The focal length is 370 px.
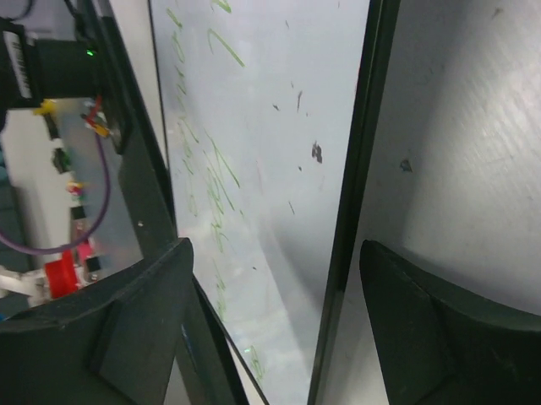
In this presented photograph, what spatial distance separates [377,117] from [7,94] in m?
0.182

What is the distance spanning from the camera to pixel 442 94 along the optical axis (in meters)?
0.111

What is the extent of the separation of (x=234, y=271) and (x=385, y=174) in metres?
0.141

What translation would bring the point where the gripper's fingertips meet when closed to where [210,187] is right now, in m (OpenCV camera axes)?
(-0.042, -0.028, 0.097)

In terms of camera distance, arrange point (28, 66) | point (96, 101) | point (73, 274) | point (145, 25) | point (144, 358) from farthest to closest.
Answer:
point (73, 274)
point (96, 101)
point (28, 66)
point (145, 25)
point (144, 358)

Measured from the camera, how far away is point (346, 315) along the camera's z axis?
17.0 centimetres

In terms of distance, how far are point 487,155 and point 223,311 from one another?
0.230 metres

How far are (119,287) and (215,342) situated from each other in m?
0.253

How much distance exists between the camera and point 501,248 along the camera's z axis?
10.6cm

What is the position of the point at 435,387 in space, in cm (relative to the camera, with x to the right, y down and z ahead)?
(3.6, 4.0, 7.7)

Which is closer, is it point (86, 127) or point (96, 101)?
point (96, 101)

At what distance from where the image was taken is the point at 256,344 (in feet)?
0.794

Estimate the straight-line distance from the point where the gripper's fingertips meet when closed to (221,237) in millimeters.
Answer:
109

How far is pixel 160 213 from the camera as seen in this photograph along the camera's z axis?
0.371 meters

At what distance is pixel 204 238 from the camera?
282 millimetres

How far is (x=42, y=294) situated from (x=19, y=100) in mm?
865

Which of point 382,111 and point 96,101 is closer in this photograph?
point 382,111

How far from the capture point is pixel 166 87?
27.9 centimetres

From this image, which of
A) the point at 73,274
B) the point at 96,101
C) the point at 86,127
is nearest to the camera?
the point at 96,101

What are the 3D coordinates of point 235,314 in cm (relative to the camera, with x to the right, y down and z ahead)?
(-2.5, 8.0, 26.3)

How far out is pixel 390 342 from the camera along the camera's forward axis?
108 millimetres

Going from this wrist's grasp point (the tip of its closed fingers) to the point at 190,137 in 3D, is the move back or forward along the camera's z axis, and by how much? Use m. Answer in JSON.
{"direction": "forward", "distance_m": 0.109}

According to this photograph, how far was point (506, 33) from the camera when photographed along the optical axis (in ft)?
0.307

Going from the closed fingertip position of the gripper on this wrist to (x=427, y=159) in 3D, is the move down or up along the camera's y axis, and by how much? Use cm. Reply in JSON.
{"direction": "up", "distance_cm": 3.2}

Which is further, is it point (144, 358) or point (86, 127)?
point (86, 127)

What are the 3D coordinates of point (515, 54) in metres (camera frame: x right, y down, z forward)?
(0.064, -0.039, 0.093)

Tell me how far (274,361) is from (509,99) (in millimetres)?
190
